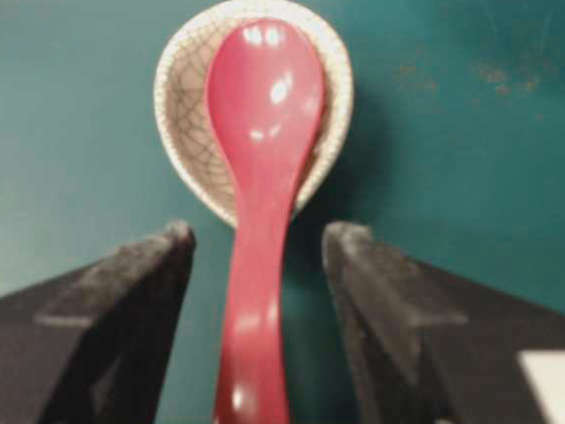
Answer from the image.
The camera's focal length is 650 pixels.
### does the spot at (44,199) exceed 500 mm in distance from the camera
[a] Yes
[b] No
[b] No

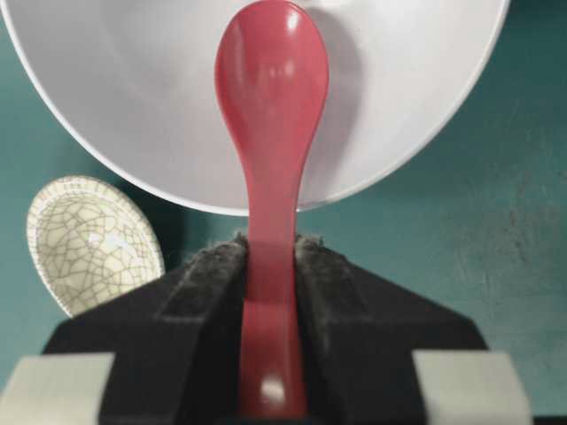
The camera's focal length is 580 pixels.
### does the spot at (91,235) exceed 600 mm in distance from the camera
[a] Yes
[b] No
[b] No

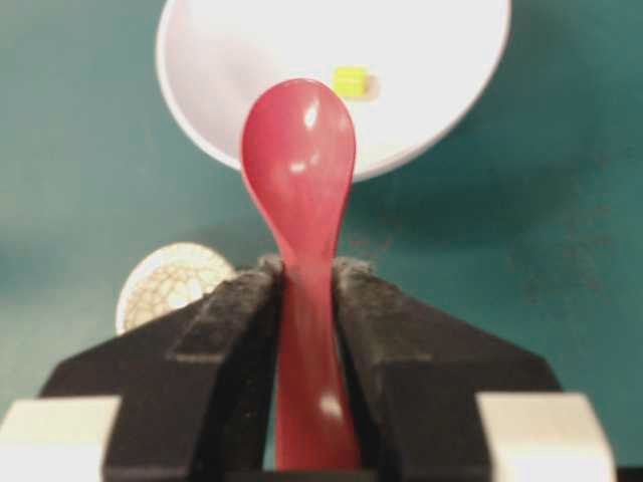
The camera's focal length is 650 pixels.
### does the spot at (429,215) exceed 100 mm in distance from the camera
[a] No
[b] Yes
[b] Yes

